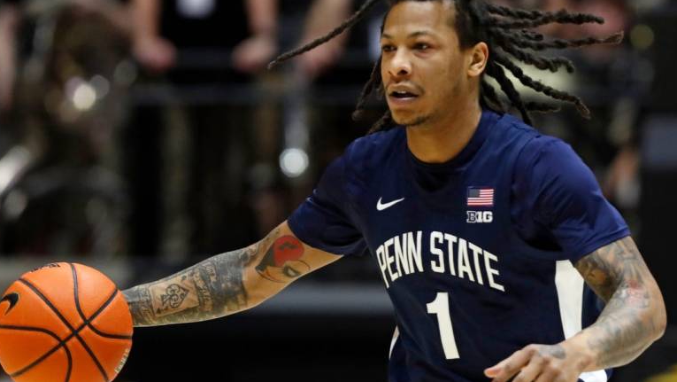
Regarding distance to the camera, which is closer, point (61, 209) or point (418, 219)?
point (418, 219)

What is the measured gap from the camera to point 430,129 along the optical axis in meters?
8.37

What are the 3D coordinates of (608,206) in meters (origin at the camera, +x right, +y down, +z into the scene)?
(0.82, 0.05, 7.61)

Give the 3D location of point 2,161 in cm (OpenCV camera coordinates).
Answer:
(-237, -21, 1758)

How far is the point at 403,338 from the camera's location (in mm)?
8906

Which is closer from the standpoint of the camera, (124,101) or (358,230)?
(358,230)

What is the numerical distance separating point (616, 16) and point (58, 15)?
3.77 meters

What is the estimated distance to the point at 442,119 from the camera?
27.3ft

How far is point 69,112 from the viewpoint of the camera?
1694 centimetres

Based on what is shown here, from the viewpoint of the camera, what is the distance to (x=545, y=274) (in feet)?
26.4

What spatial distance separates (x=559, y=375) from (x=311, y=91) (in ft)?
32.5

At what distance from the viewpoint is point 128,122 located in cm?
1662

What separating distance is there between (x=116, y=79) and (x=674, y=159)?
16.6 feet

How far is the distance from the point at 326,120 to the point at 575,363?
9.68 m

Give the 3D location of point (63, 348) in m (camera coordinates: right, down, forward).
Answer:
(-0.93, 0.53, 8.41)

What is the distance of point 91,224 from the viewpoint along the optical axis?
17.5 meters

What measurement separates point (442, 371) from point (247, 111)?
26.6 ft

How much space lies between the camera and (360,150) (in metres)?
9.01

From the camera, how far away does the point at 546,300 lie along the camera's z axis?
811 centimetres

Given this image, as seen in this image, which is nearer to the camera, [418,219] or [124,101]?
[418,219]

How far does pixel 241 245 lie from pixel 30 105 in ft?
6.56
